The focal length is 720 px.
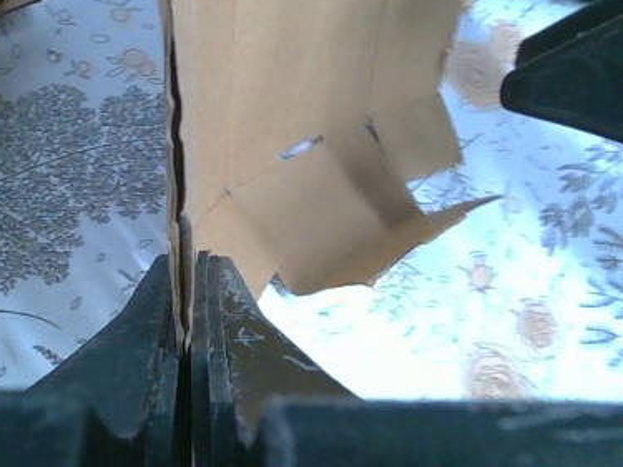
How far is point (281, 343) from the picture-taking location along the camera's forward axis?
0.317ft

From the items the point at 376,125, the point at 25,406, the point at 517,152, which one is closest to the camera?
the point at 25,406

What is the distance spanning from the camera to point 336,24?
0.269 meters

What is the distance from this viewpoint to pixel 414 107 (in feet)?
1.179

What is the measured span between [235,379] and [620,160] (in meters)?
0.403

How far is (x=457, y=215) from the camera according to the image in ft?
1.152

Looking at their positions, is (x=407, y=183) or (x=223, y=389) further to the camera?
(x=407, y=183)

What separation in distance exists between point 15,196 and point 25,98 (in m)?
0.046

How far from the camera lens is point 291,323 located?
0.308 meters

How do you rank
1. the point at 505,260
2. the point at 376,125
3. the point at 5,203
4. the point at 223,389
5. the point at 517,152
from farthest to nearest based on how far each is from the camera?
the point at 517,152
the point at 505,260
the point at 376,125
the point at 5,203
the point at 223,389

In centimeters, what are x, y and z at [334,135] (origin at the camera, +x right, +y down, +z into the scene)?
(1.0, -4.5, 32.8)

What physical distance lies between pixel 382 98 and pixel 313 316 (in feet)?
0.347

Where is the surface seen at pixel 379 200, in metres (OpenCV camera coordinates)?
(0.030, -0.015, 0.331)

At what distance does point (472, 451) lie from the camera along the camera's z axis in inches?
1.33

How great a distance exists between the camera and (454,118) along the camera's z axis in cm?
39.0

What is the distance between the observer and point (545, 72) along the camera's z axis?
250 millimetres

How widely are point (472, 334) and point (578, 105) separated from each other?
5.19 inches

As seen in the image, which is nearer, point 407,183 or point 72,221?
point 72,221

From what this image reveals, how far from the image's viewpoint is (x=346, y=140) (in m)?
0.332

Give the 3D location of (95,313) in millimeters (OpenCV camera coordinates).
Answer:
(-84, 31, 272)

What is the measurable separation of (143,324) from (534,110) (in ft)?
0.637

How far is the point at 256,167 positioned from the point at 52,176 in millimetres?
85

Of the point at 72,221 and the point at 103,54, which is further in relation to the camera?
the point at 103,54
